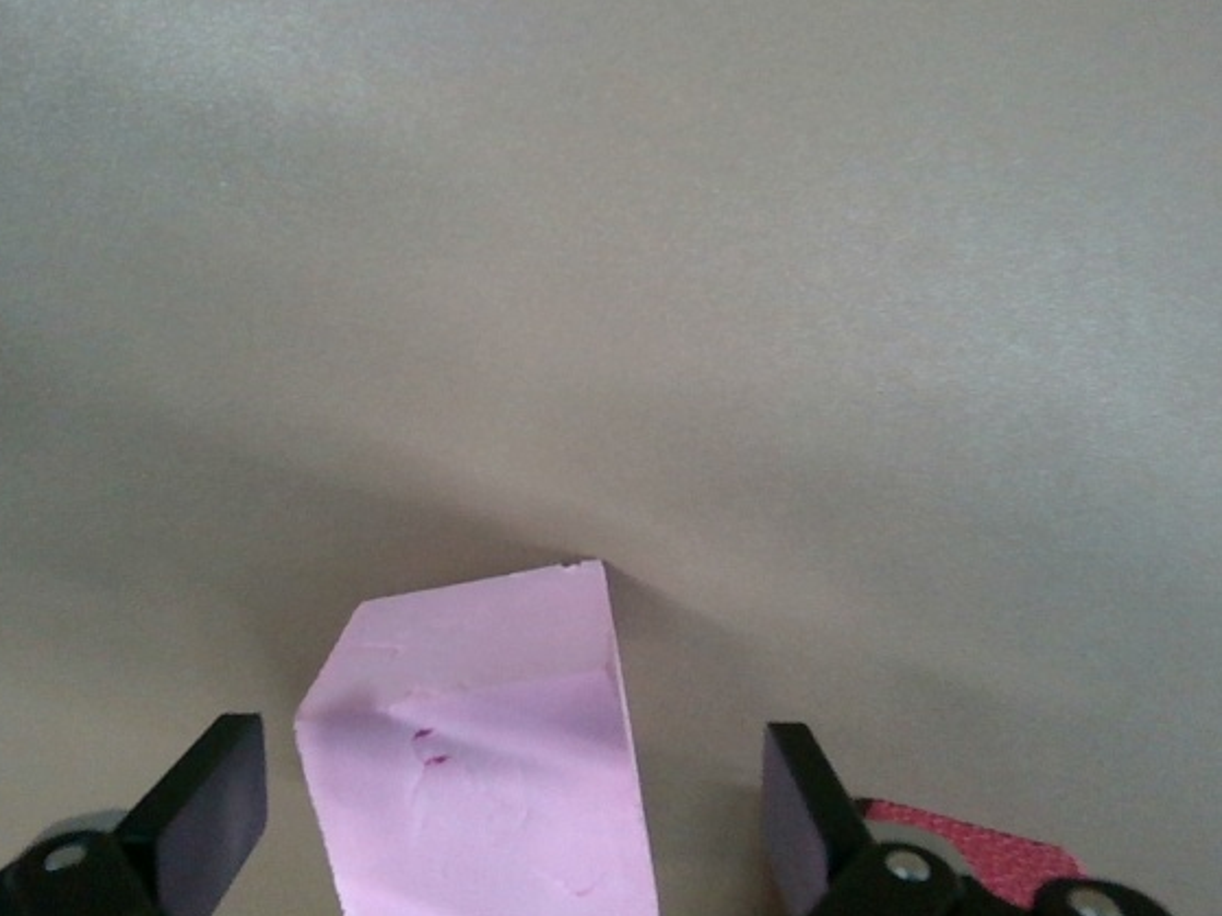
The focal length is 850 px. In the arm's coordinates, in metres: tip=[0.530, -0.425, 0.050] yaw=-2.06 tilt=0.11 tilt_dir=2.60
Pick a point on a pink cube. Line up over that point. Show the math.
Pink cube: at (482, 777)
Where the gripper would land: (515, 764)
Offset right in the image ≈ -0.005 m
Offset up in the image ≈ 0.002 m
Image right, in the arm's axes = (cos(yaw), sin(yaw)) = (cos(-2.06), sin(-2.06)) = (-0.470, -0.883)
Image up, in the arm's axes = (-sin(yaw), cos(yaw)) = (0.883, -0.470)
Move = offset right × image right + offset up × image up = -0.005 × (-0.470, -0.883) + 0.002 × (0.883, -0.470) = (0.004, 0.003) m
Goal = tip + move = (0.530, -0.425) + (0.004, 0.003) = (0.534, -0.422) m
Length of the move = √(0.004² + 0.003²) = 0.005 m
Already lined up (within 0.02 m)? 0.005 < 0.02, so yes
